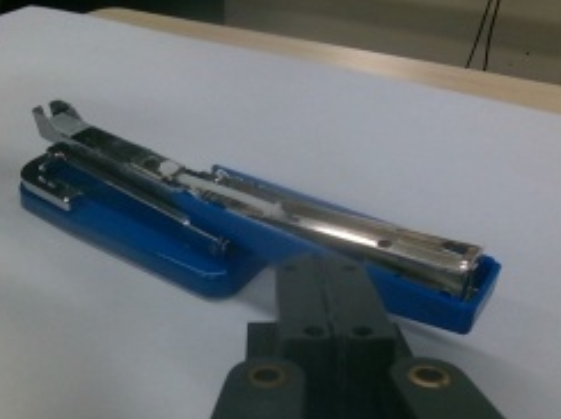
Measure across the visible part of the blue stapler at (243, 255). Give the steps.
Actual span ~ 4.3 cm
Edges: (230, 295), (269, 184)
Span in the image = sqrt((269 - 230)**2 + (295 - 184)**2) = 118 px
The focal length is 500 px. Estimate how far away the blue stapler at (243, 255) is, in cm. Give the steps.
Depth = focal length * actual span / span in the image = 500 * 4.3 / 118 = 18.2 cm
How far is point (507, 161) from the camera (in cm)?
25.2
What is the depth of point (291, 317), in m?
0.08
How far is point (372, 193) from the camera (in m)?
0.23
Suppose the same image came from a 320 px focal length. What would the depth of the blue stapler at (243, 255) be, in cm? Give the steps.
Depth = focal length * actual span / span in the image = 320 * 4.3 / 118 = 11.7 cm
